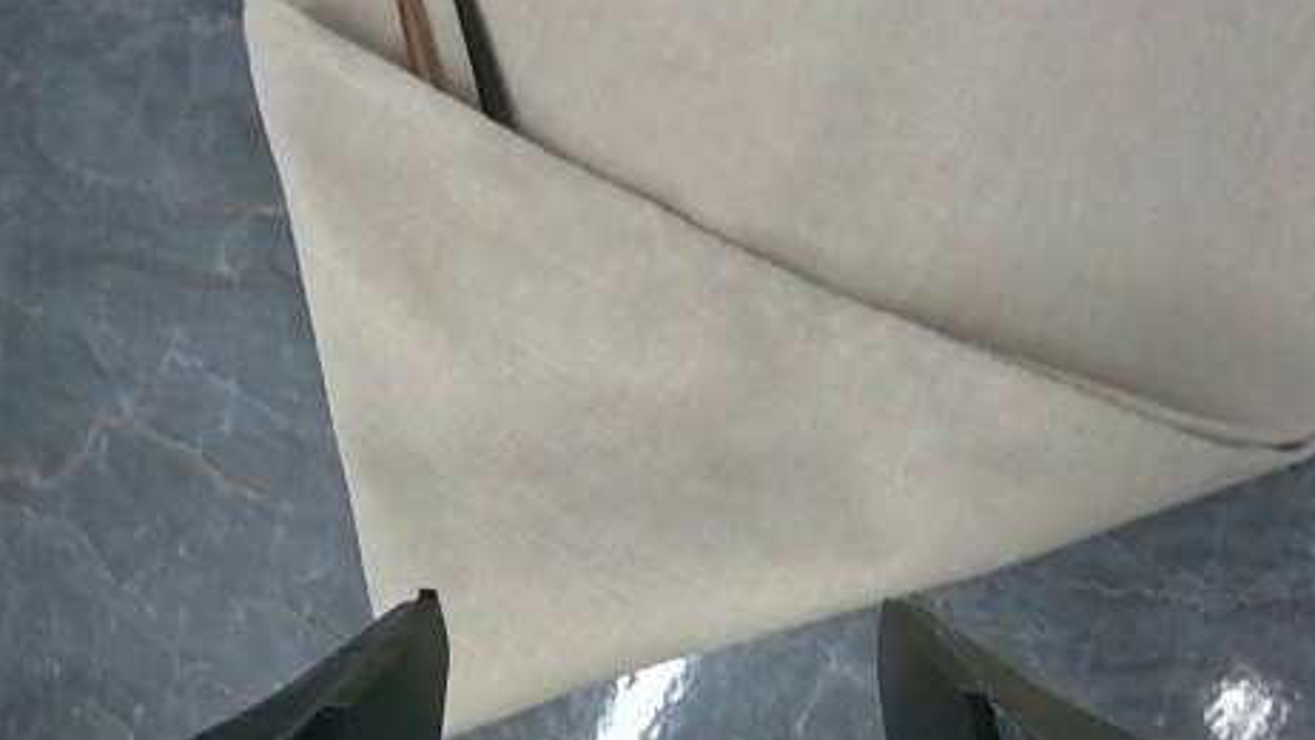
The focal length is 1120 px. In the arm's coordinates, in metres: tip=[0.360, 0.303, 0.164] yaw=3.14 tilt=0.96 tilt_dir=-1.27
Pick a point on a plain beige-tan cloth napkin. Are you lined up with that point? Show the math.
Plain beige-tan cloth napkin: pixel (1006, 163)
Where the gripper would land if it went straight down: (871, 578)
Offset right in the picture ~ 0.032 m
Offset up in the picture ~ 0.100 m
Picture right, in the arm's axes = (cos(yaw), sin(yaw)) = (cos(3.14), sin(3.14)) = (-1.000, 0.002)
Picture up, in the arm's axes = (-sin(yaw), cos(yaw)) = (-0.002, -1.000)
Move = offset right * picture right + offset up * picture up = 0.032 * (-1.000, 0.002) + 0.100 * (-0.002, -1.000) = (-0.032, -0.100) m
New position = tip + move = (0.360, 0.303) + (-0.032, -0.100) = (0.328, 0.203) m
Length of the move = sqrt((-0.032)**2 + (-0.100)**2) = 0.105 m
Lined up (within 0.02 m)? 0.105 >= 0.02, so no
